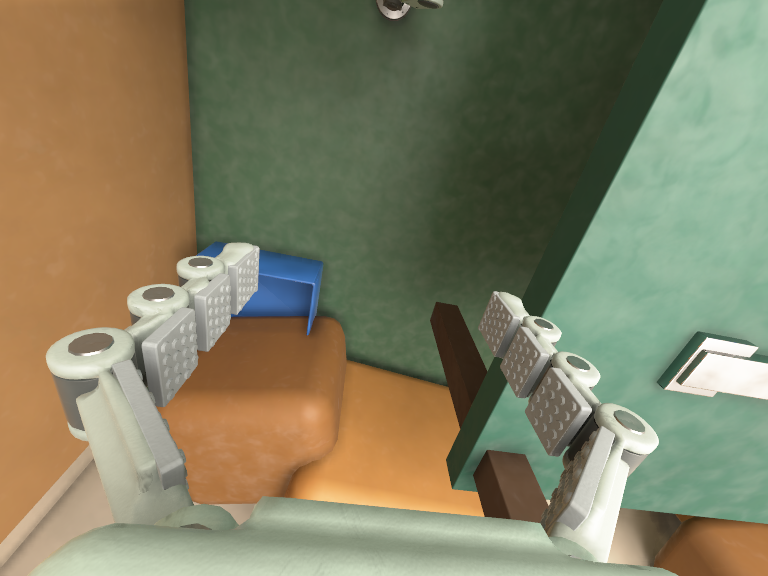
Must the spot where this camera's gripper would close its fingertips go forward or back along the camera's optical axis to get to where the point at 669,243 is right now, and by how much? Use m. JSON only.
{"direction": "forward", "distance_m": 0.162}

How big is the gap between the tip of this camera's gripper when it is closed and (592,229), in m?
0.262

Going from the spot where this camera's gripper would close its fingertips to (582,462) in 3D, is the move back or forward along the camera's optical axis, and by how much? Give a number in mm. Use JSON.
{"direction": "back", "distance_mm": 72}

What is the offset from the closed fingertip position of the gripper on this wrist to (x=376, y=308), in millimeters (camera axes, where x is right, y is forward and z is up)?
(-26, 1089, -78)

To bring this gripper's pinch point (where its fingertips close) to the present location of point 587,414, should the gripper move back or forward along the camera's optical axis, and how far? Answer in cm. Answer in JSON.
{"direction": "back", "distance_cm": 5.8}

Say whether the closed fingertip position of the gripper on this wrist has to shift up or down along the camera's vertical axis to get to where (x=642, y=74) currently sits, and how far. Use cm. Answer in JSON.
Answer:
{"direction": "up", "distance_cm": 18.6}

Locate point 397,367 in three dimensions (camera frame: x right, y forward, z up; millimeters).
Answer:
(59, 1377, -346)

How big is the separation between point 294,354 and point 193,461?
1.247ft

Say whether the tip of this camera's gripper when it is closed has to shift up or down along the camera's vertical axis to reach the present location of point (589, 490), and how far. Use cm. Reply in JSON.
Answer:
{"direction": "down", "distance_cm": 4.1}

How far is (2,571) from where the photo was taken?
1025 mm

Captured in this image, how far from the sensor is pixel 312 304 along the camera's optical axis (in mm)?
1019

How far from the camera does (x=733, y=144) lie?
0.892 ft

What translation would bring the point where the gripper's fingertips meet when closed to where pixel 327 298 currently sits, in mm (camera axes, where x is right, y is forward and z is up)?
(-213, 1064, -38)

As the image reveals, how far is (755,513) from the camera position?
0.542 metres

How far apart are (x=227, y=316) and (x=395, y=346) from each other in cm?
123.4

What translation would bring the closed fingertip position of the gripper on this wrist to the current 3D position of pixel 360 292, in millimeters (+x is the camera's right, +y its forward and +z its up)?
(-86, 1055, -15)

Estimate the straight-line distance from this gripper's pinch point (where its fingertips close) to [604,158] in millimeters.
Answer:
286

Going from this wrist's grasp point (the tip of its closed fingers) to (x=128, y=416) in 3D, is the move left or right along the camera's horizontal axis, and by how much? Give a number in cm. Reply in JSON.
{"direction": "left", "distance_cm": 4.5}

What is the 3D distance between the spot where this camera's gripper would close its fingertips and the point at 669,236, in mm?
328

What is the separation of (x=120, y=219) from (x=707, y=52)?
0.982 meters
